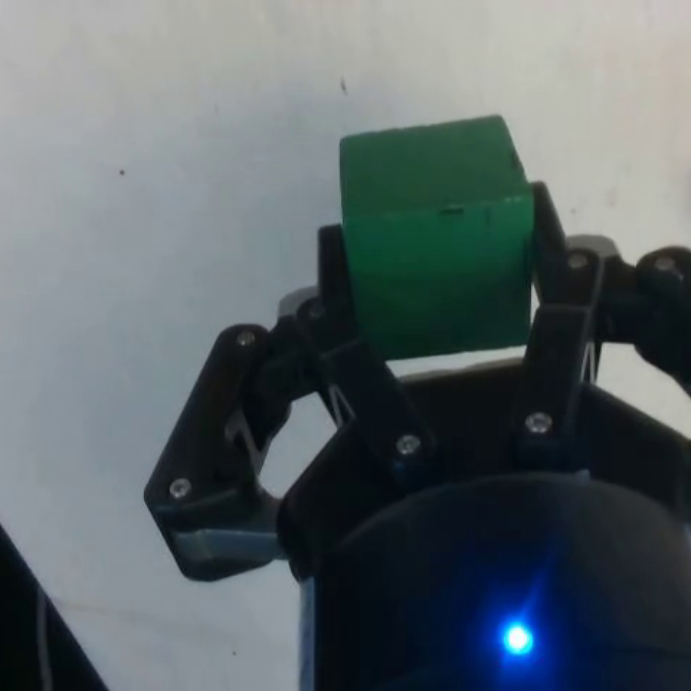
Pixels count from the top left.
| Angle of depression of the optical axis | 51 deg |
